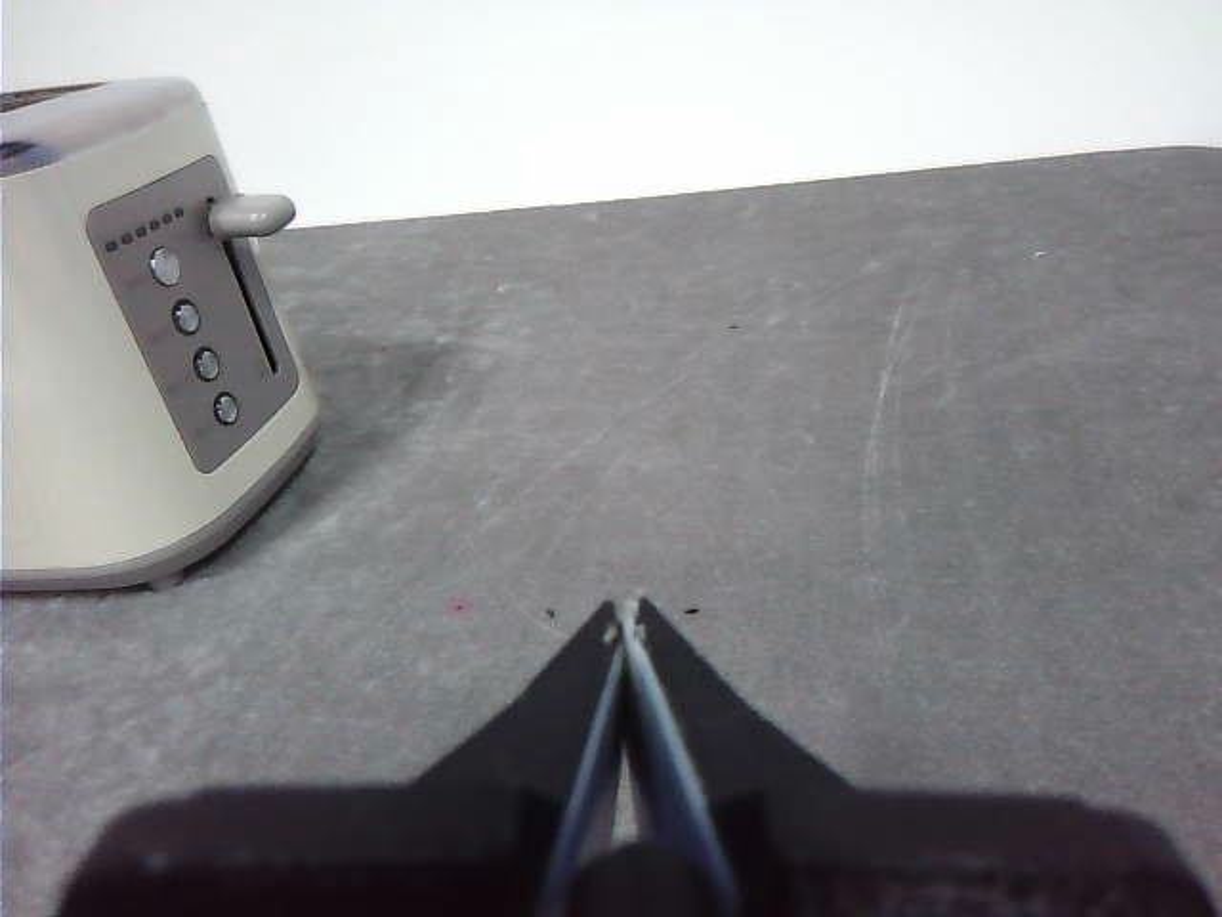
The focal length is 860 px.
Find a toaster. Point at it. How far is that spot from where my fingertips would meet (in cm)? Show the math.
Where the fingertips would meet: pixel (633, 662), depth ≈ 12.3 cm
Toaster: pixel (115, 323), depth ≈ 31.2 cm
Ahead = object depth - fingertip depth = 31.2 - 12.3 = 18.9 cm
Right of the fingertips ≈ -18.5 cm
Down from the fingertips ≈ -7.7 cm
Total distance = √(ahead² + right² + down²) = √(18.9² + (-18.5)² + (-7.7)²) = 27.5 cm
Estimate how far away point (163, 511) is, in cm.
34.2
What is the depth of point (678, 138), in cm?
72.7
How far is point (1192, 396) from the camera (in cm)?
38.3
